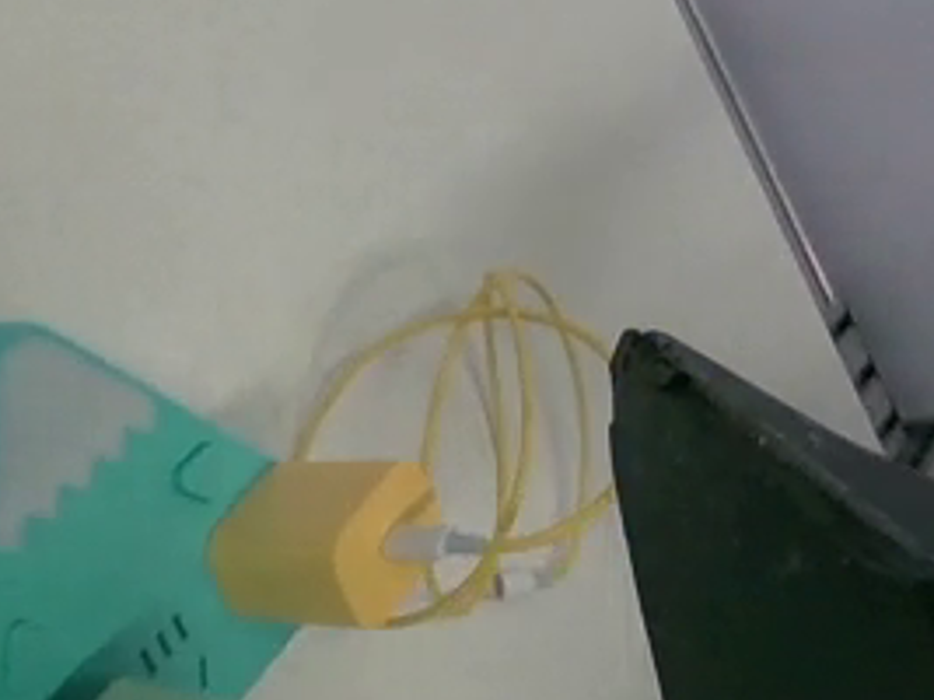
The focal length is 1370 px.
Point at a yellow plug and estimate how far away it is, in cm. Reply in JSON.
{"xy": [344, 540], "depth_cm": 31.9}
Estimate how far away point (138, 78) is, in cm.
43.1
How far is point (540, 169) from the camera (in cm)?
56.4
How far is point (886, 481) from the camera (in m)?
0.100
